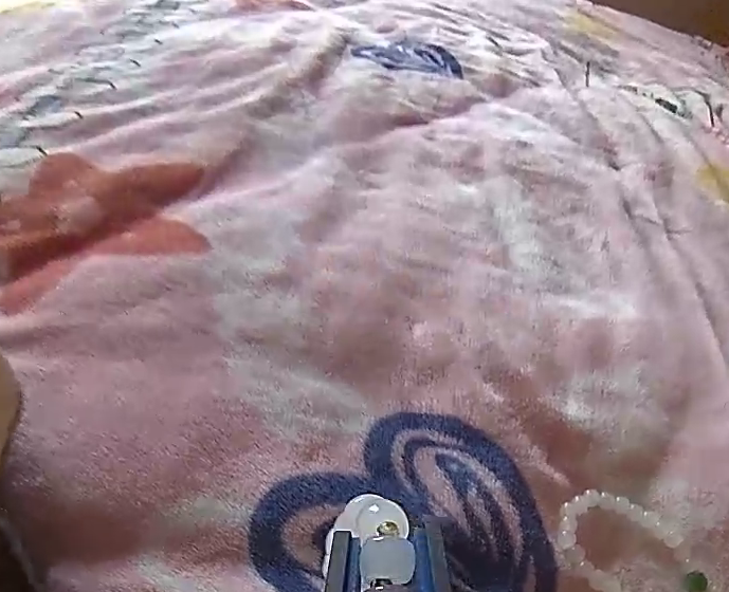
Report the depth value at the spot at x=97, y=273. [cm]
31.7 cm
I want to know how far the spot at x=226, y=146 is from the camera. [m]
0.447 m
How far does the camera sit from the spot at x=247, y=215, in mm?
375 mm
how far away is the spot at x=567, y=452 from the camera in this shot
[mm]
280 mm
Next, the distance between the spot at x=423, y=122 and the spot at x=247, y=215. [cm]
23.6 cm
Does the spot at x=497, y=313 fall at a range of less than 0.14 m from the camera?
nope
